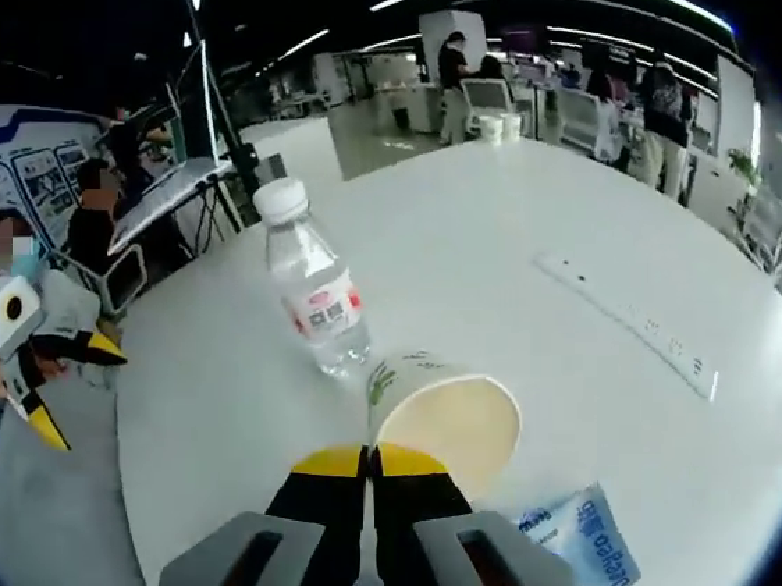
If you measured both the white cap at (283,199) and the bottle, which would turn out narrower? the white cap
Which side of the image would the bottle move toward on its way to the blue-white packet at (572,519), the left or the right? right
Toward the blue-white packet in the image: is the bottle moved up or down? down
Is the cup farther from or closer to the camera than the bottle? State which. closer
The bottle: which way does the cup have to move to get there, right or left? left
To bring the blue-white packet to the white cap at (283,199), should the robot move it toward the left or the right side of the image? left
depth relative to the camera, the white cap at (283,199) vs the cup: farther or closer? farther
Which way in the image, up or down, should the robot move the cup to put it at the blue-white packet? down
